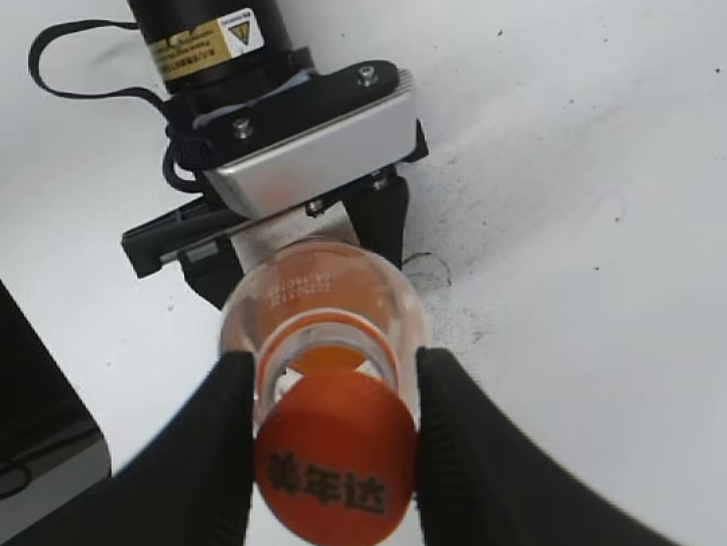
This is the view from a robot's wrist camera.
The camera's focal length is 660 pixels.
[INFO] deeper of the surface at (669,162) and the cap located at (337,460): surface at (669,162)
[INFO] the surface at (445,6) distance from lens (metres): 0.350
[INFO] estimated depth of the surface at (157,226) (metres): 0.284
[INFO] the surface at (253,527) vs the surface at (385,205) nearer camera: surface at (385,205)
[INFO] distance from camera to the surface at (161,499) (metres): 0.075
